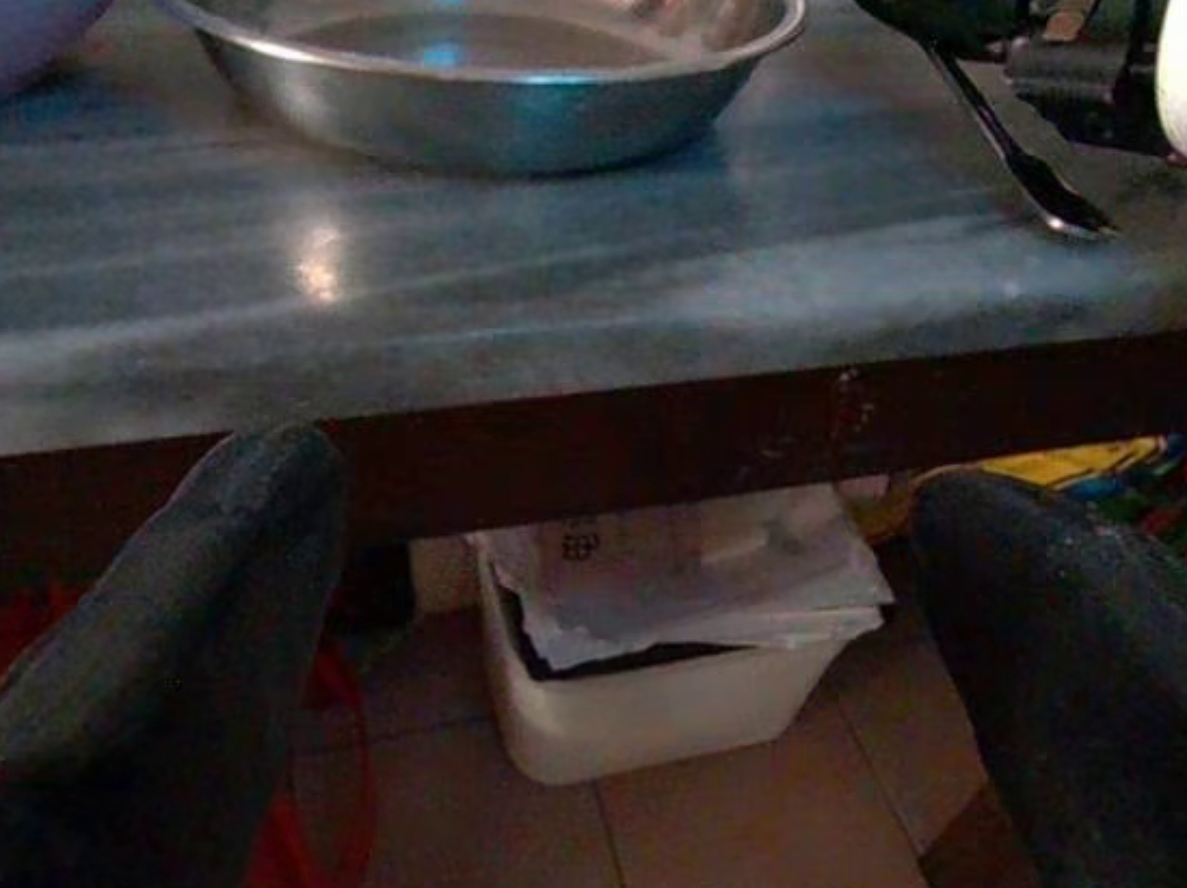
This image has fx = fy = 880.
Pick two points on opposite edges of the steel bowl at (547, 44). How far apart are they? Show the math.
True size ≈ 12.7 cm
Edge pixels: (204, 44), (783, 44)
Apparent size = 783 - 204 = 579 px
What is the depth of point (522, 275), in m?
0.17
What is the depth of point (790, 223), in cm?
19.1
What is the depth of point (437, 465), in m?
0.18
